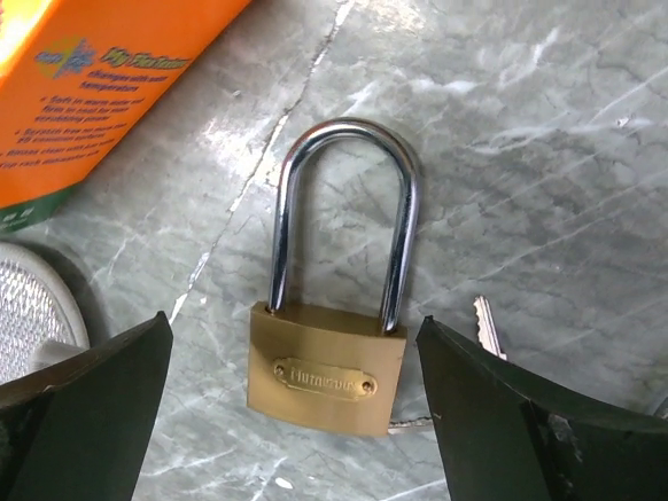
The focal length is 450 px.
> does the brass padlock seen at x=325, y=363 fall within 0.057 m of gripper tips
Yes
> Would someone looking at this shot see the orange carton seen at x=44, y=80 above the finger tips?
Yes
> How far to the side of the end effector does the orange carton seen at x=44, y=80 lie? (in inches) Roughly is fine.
Left: 2 in
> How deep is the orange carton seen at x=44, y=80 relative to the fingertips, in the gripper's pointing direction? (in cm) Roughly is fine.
2 cm
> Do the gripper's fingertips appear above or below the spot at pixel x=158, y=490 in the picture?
Above
